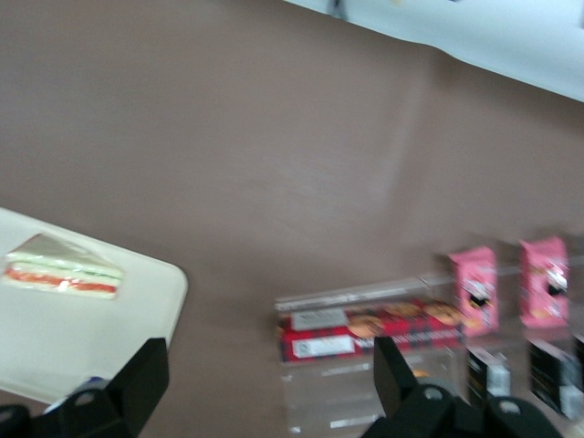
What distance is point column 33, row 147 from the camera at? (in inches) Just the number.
21.8
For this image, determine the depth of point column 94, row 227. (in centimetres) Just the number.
55.4
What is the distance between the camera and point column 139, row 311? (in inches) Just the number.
21.8
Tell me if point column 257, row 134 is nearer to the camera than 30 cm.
No
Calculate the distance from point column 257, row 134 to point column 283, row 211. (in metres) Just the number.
0.128
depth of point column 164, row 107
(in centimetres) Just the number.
55.5
